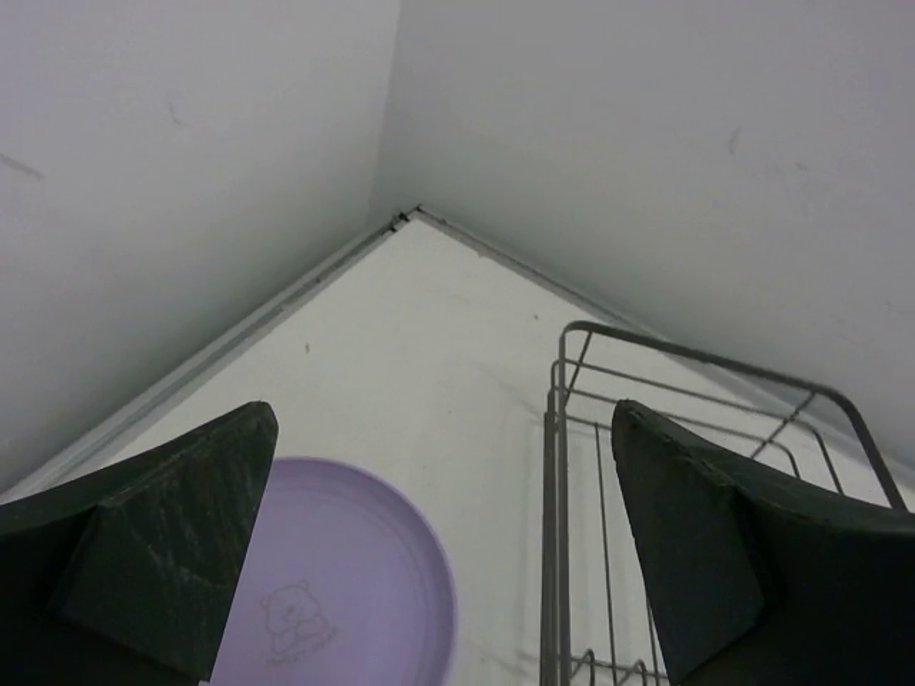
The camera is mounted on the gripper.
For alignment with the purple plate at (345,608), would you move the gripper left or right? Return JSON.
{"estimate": "left"}
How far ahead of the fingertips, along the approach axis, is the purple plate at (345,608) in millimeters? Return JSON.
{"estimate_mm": 12}
